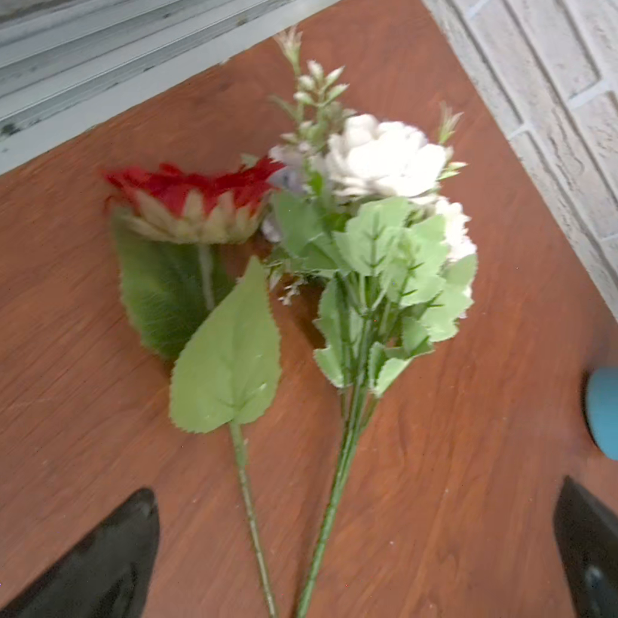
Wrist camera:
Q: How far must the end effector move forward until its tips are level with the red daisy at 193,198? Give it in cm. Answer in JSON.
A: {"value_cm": 12.0}
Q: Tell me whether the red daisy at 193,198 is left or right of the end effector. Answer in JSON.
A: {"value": "left"}
